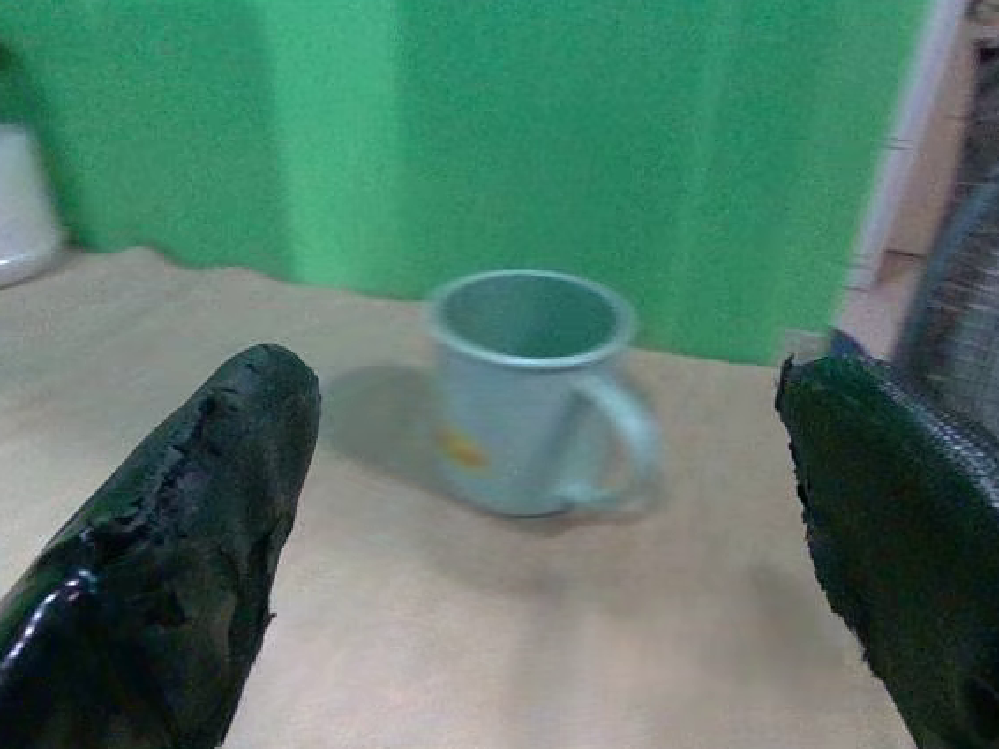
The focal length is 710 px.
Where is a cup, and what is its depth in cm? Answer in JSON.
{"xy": [528, 393], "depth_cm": 25.4}
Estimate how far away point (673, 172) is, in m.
0.372
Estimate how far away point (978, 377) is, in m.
0.429
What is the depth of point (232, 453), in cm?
7.4
